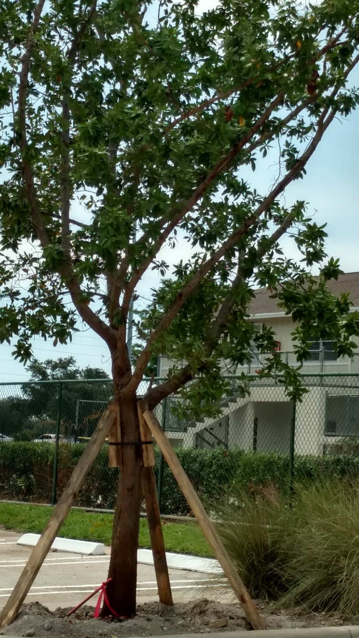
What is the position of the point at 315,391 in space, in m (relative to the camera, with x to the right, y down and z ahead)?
(3.02, 1.59, 25.96)

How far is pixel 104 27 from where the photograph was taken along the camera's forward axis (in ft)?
28.7

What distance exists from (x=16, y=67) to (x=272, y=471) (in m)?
9.35

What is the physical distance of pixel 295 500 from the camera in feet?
35.8

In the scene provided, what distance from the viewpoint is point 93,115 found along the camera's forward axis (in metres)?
8.85

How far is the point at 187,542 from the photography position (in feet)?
51.8

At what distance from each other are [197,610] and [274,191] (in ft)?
11.3

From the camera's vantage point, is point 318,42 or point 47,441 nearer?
point 318,42

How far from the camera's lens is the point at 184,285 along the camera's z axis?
9.32 metres

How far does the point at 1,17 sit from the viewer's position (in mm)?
8717

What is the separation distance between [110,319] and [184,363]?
2.46 ft

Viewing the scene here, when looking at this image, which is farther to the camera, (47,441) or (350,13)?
(47,441)

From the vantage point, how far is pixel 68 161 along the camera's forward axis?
9.18 meters

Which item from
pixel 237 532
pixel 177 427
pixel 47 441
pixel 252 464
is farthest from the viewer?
pixel 177 427

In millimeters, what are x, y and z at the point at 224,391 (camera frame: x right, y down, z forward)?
(349, 554, 8993)

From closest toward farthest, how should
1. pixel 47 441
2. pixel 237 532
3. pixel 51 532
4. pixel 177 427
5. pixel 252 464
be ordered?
1. pixel 51 532
2. pixel 237 532
3. pixel 252 464
4. pixel 47 441
5. pixel 177 427

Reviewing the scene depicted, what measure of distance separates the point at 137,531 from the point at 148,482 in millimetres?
402

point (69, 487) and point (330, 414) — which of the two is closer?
point (69, 487)

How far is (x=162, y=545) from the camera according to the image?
374 inches

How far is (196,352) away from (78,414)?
41.7 ft

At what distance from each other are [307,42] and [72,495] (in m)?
3.89

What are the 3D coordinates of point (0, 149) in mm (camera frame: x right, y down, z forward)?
(-1386, -1311, 8864)

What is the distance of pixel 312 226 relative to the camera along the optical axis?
955 centimetres
